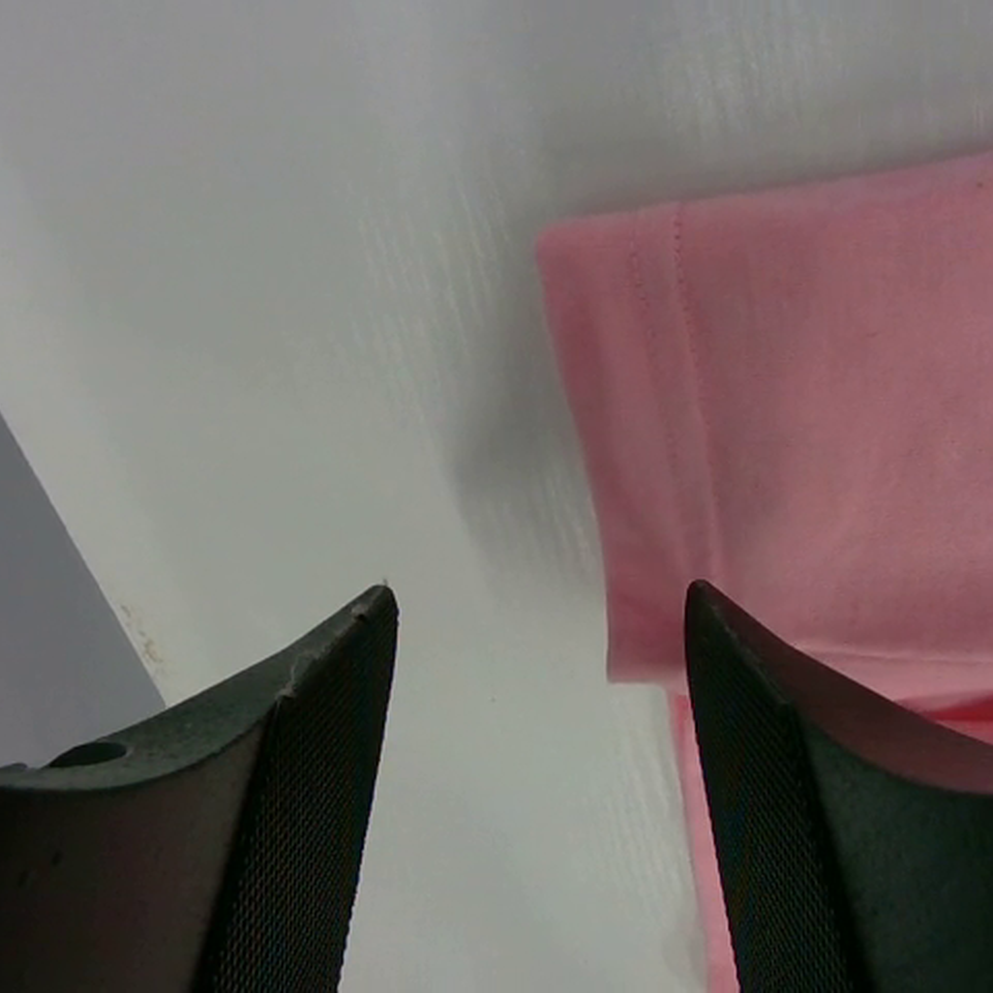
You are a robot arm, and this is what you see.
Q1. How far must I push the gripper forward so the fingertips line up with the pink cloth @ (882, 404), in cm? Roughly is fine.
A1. 2 cm

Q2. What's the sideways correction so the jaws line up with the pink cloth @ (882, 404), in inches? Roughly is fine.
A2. 2 in right

